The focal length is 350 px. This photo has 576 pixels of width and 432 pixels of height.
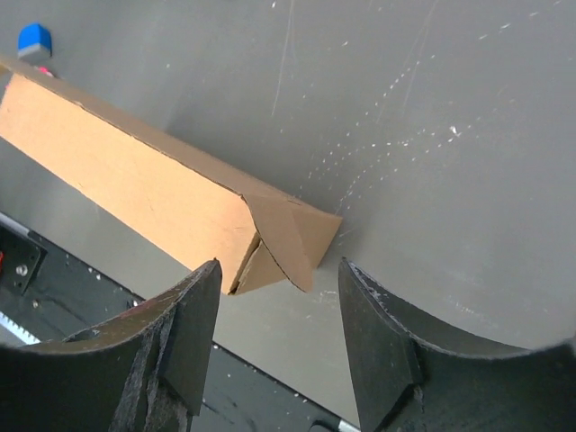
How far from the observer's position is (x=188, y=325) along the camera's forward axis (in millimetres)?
98

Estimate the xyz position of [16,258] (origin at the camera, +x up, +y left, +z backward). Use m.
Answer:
(-0.055, 0.376, -0.483)

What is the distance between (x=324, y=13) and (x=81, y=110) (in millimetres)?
307

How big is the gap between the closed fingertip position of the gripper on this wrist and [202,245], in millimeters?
79

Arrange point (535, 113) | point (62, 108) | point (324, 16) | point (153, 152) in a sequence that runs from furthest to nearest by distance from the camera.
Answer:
1. point (324, 16)
2. point (535, 113)
3. point (62, 108)
4. point (153, 152)

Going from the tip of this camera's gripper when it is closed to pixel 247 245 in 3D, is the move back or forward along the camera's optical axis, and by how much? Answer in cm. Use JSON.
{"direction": "forward", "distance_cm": 5.0}

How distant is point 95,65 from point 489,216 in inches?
21.70

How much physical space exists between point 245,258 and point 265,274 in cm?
3.6

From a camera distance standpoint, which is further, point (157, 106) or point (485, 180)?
point (157, 106)

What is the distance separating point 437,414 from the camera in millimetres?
60

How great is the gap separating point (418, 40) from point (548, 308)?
11.72 inches

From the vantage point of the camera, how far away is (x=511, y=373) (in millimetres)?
42

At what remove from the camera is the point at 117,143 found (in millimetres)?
235

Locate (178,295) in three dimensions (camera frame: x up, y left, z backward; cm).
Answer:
(-2.2, 3.2, -10.2)

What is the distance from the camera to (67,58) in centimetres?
52.8

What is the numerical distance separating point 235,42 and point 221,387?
414 millimetres

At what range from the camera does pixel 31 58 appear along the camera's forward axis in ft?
1.742

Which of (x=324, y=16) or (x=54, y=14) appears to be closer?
(x=324, y=16)

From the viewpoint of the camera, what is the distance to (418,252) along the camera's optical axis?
35.1 cm

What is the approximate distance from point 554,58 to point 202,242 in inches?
14.95

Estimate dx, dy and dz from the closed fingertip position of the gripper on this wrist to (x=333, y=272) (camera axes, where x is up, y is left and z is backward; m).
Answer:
(-0.036, -0.051, -0.222)

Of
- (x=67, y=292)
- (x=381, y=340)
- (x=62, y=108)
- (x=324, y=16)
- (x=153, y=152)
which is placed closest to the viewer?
(x=381, y=340)

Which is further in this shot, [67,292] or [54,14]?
[54,14]

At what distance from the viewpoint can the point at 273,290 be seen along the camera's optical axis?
386mm

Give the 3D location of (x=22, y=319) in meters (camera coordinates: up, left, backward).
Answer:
(-0.134, 0.357, -0.468)

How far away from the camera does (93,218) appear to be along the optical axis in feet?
1.536

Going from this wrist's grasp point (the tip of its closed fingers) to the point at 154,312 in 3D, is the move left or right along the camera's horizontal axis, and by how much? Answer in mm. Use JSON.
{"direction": "left", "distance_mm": 30}
